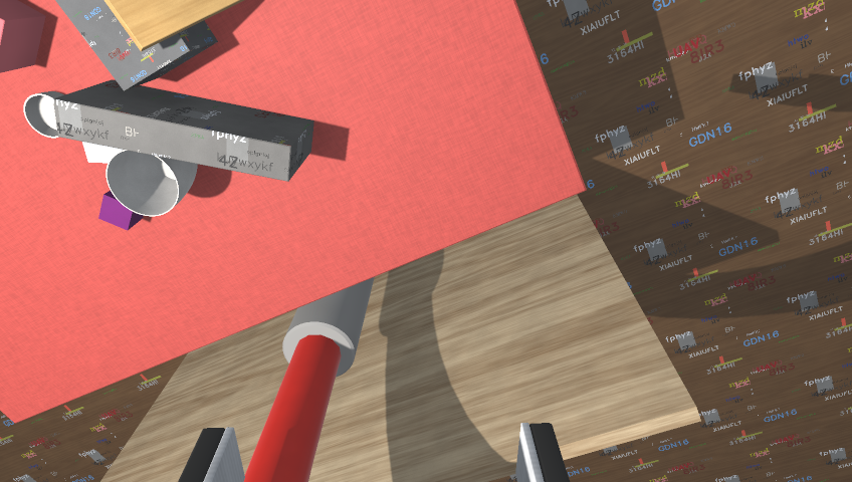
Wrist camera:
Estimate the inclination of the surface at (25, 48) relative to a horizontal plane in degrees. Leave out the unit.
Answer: 90
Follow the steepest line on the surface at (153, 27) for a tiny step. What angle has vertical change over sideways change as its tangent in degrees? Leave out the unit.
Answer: 40
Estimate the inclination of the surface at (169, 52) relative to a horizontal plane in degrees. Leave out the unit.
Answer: 0
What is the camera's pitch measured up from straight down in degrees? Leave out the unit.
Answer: 28
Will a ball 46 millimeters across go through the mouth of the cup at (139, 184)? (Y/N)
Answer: Y
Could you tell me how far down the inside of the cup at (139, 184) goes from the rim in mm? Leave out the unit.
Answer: 66
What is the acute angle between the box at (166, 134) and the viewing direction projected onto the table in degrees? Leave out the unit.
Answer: 83
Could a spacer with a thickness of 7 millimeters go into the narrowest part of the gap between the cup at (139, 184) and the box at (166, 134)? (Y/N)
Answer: N
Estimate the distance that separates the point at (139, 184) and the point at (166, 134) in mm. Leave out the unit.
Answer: 110
